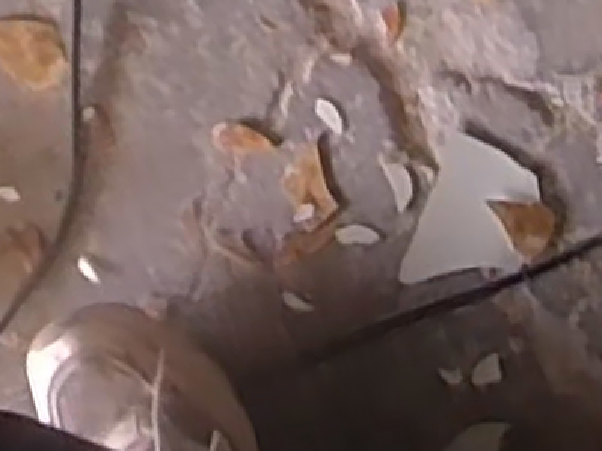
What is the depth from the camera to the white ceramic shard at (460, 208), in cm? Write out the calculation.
Edges: (462, 132), (412, 284)
Physical span across the view ≈ 9.8 cm
Span in the image = √((462 − 412)² + (284 − 132)²) = 160 px
Focal length ≈ 1210 px
Depth = focal length × physical span / span in the image = 1210 × 9.8 / 160 = 74.1 cm
